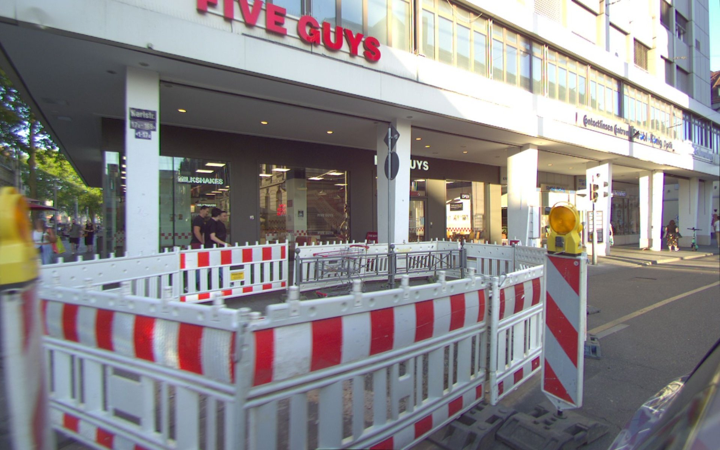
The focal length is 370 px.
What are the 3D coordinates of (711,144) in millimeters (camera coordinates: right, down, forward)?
(20052, -4109, 20949)

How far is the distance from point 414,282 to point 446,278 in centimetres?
80

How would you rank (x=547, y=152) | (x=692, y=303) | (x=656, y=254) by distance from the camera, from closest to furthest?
(x=692, y=303)
(x=547, y=152)
(x=656, y=254)

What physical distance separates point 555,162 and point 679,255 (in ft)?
20.3

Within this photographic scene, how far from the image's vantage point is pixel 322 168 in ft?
41.2

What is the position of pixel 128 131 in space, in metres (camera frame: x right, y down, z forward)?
(-3.90, -1.49, 6.40)

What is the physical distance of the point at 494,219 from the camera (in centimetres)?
1758

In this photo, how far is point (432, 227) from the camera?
15.3 meters

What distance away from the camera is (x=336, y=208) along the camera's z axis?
23795mm

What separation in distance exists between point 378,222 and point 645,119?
1508 centimetres

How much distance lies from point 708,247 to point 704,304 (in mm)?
19613

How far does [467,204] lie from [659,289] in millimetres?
11347

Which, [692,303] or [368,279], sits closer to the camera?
[692,303]

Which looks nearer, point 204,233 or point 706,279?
point 204,233

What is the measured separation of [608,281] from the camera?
9.58 m

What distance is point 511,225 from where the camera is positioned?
13558 millimetres

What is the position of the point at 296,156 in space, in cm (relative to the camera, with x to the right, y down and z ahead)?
(-188, -198, 1200)

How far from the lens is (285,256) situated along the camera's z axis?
7510 millimetres

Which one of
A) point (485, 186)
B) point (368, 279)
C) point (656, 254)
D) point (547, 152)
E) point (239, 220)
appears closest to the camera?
point (368, 279)

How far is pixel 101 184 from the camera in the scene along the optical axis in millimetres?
9177

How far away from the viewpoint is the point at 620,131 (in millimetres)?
14581

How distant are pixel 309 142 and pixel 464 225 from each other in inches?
415

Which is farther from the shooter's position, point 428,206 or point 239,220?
point 428,206
